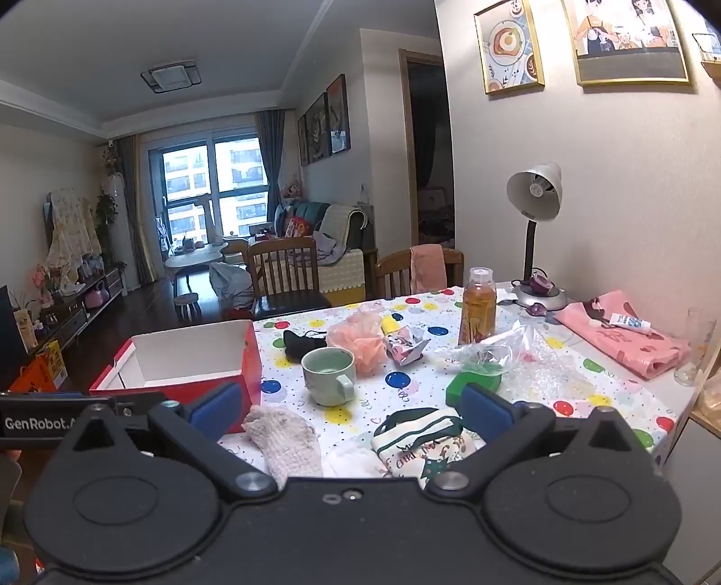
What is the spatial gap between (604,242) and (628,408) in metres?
0.561

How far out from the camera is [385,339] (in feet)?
2.200

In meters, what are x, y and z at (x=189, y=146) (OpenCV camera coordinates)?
(-2.483, -2.432, 4.223)

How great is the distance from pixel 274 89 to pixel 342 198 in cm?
221.4

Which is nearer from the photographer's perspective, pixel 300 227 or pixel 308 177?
pixel 300 227

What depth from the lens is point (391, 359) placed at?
2.151 feet

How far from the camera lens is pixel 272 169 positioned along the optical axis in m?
4.556

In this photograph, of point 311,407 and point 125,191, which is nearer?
point 311,407

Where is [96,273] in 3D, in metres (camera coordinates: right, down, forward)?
(-3.076, -0.410, 3.154)

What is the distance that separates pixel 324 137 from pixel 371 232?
4.684ft

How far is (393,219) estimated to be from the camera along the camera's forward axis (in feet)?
7.867

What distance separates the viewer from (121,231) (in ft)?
12.402

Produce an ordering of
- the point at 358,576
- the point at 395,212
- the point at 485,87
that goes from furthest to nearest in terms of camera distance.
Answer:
the point at 395,212
the point at 485,87
the point at 358,576

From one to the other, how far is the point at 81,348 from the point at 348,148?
10.024ft

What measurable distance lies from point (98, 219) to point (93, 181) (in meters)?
0.570

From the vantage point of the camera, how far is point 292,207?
4.205 meters

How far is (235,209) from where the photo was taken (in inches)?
187.40

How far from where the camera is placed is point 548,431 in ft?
0.266

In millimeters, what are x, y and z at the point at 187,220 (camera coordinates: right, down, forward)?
(-2538, -1336, 4590)

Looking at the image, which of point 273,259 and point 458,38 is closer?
point 458,38

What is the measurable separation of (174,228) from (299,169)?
2.121 m

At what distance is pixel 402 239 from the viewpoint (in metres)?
2.465

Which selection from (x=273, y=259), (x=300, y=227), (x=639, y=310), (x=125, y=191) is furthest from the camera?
(x=125, y=191)
